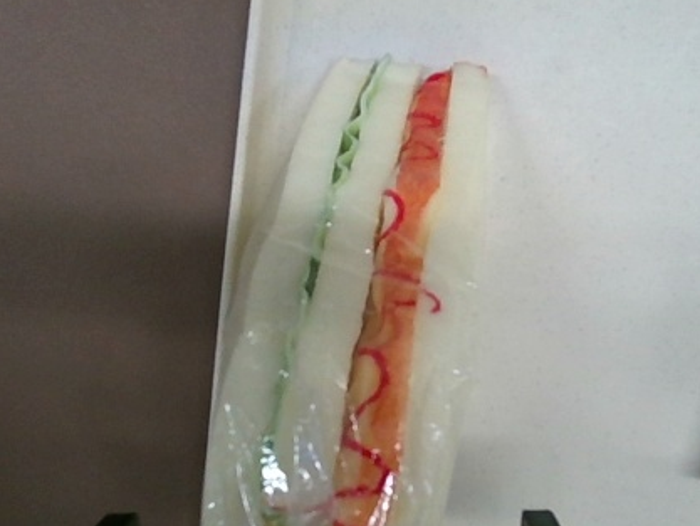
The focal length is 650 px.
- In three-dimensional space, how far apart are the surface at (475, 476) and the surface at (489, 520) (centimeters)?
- 1.8 cm
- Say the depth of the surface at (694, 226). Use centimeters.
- 20.4 cm
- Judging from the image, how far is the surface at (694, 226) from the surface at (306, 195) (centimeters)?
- 12.8 cm
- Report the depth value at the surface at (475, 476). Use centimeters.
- 22.3 cm
